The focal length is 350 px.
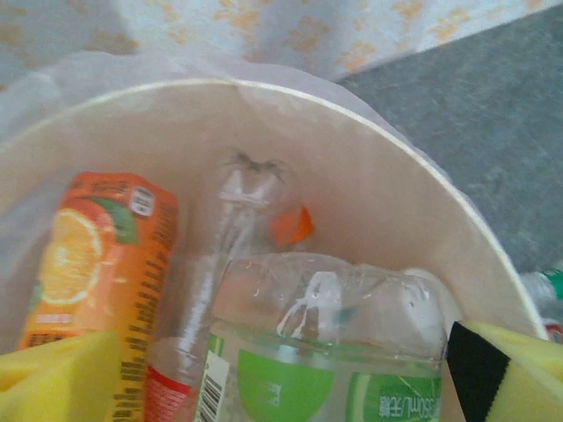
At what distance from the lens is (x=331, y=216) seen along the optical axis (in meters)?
0.194

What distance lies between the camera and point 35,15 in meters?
0.298

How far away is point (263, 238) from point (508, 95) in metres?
0.479

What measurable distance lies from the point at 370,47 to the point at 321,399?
19.01 inches

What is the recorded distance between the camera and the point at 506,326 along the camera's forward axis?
117mm

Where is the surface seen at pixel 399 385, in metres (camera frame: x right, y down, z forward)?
(0.035, 0.050, 0.098)

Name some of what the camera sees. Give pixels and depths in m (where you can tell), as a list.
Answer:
- green-labelled clear bottle [334,352]
- bin [378,194]
- orange-labelled bottle [98,265]: 0.155 m

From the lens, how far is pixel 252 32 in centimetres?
38.9

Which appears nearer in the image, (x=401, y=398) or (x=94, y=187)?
(x=401, y=398)

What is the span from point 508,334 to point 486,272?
4.7 cm

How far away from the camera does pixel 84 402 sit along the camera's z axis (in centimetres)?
8.0

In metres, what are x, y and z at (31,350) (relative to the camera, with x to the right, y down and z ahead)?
(-0.057, 0.032, 0.080)

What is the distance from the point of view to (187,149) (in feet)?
0.594

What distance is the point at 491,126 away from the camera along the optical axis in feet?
1.527

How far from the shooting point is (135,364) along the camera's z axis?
15.4cm

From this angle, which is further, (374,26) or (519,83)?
(519,83)

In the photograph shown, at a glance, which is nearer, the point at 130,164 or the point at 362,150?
the point at 362,150

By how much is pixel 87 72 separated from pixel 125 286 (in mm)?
96
